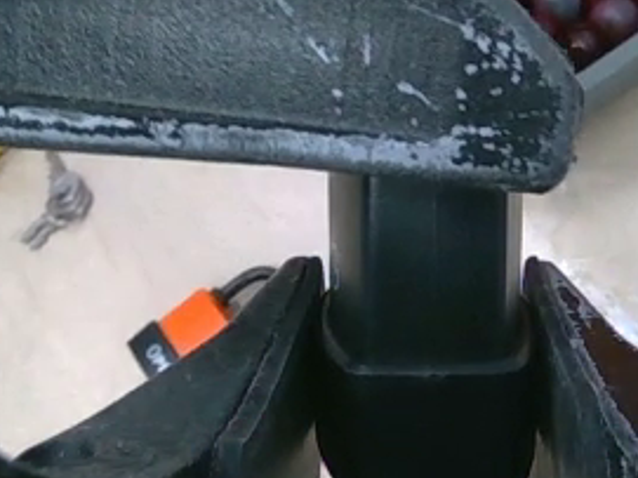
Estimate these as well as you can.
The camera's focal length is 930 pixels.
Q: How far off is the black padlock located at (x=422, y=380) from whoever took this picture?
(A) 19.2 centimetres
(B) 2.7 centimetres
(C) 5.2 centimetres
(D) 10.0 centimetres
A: (D)
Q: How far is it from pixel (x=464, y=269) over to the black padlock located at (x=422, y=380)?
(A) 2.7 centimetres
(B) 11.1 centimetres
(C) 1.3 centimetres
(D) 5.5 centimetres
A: (C)
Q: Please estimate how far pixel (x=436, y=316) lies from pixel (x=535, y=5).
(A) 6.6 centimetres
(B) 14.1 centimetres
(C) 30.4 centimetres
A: (C)
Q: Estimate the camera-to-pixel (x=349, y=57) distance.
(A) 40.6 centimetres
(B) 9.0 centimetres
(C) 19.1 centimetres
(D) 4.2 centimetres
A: (B)
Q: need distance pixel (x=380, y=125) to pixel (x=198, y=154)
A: 1.8 centimetres
